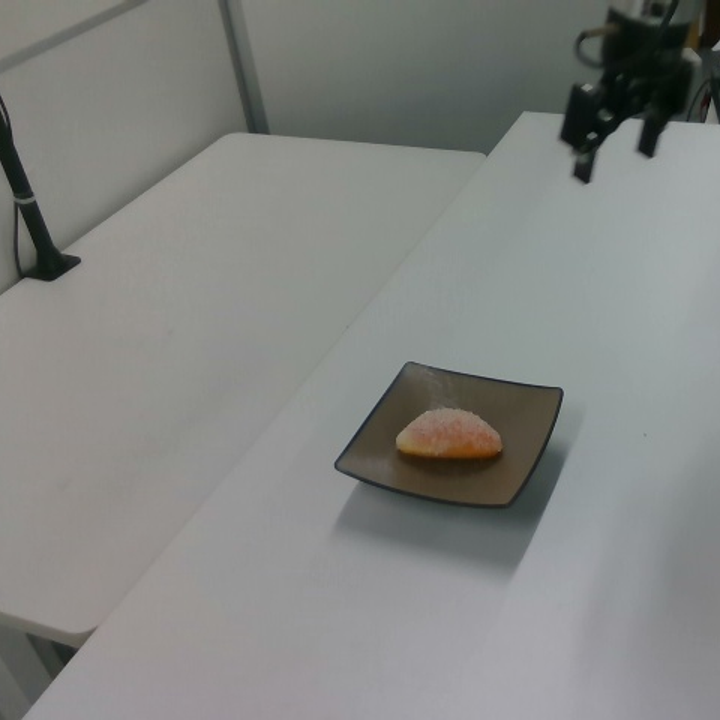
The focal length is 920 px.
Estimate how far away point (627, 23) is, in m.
0.822
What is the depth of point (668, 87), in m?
0.918
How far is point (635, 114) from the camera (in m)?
0.887
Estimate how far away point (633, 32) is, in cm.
80.2
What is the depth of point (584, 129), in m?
0.849
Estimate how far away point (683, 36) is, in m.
0.814
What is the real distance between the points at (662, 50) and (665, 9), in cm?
4.1
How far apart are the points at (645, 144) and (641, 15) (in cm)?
18.5
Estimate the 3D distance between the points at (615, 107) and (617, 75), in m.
0.033
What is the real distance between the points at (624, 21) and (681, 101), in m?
0.129
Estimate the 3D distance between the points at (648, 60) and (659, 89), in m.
0.059
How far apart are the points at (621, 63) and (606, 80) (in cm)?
2.5
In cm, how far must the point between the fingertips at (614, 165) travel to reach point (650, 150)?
4.4
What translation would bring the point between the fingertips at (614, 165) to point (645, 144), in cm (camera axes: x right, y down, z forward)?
3.5, -2.5, 1.3
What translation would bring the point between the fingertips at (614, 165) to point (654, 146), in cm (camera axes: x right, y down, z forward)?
4.2, -2.1, 0.5
